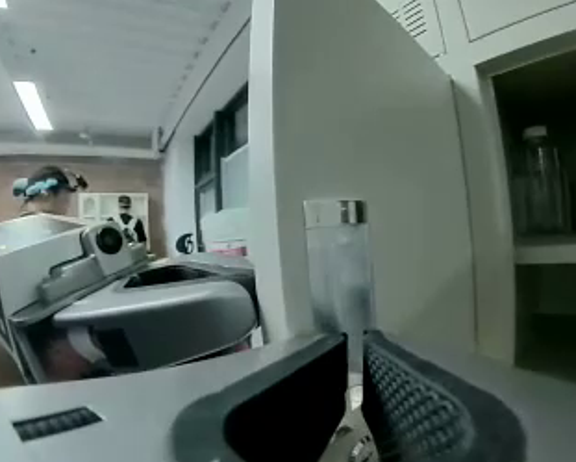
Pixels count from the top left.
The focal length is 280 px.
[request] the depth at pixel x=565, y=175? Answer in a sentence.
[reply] The photo places pixel x=565, y=175 at a depth of 0.29 metres.
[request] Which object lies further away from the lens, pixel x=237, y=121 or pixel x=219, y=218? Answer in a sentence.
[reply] Of the pair pixel x=237, y=121 and pixel x=219, y=218, the one farther out is pixel x=237, y=121.
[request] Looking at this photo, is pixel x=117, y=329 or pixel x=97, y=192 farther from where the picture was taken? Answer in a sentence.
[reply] In this photo, of pixel x=117, y=329 and pixel x=97, y=192, the more distant one is pixel x=97, y=192.
